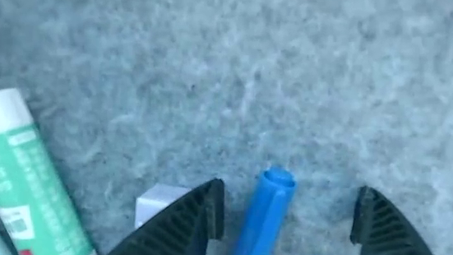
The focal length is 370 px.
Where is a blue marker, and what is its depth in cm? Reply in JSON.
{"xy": [257, 245], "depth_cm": 11.4}
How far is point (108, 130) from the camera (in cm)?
12.3
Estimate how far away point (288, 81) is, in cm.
11.3
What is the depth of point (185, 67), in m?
0.12
